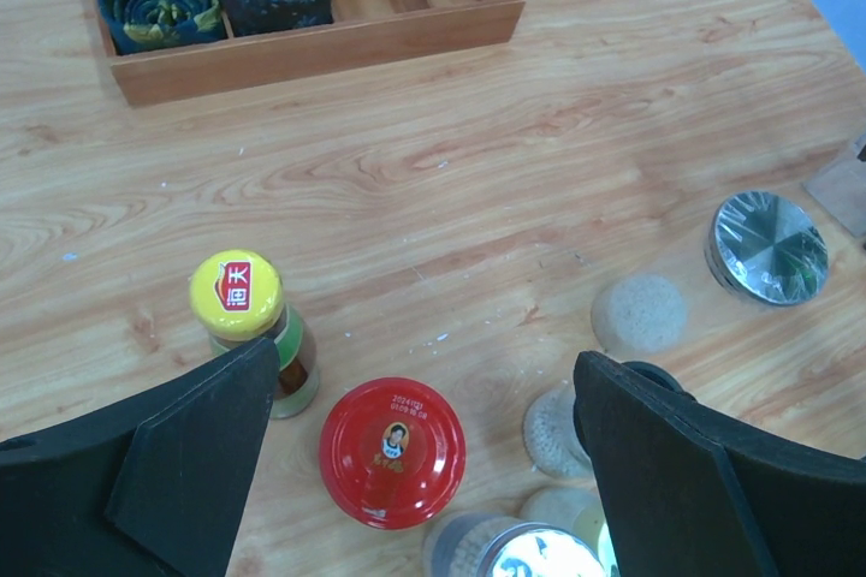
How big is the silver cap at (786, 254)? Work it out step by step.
Actual size ≈ 6.8 cm
Edge pixels: (712, 225), (828, 272)
Size in the image = √((828 − 712)² + (272 − 225)²) = 125 px
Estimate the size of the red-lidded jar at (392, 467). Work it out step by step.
Actual size ≈ 6.4 cm
Edge pixels: (392, 378), (392, 528)
Size in the image = 528 − 378 = 150 px
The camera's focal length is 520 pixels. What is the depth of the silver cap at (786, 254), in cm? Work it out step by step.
Depth = focal length × actual size ÷ size in the image = 520 × 6.8 ÷ 125 = 28.3 cm
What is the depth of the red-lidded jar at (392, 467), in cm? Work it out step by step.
Depth = focal length × actual size ÷ size in the image = 520 × 6.4 ÷ 150 = 22.2 cm
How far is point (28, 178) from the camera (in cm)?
37.9
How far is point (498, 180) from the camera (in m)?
0.449
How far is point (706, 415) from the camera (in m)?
0.095
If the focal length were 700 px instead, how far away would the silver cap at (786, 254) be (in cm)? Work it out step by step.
Depth = focal length × actual size ÷ size in the image = 700 × 6.8 ÷ 125 = 38.1 cm
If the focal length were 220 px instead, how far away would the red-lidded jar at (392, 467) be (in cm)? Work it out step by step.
Depth = focal length × actual size ÷ size in the image = 220 × 6.4 ÷ 150 = 9.4 cm
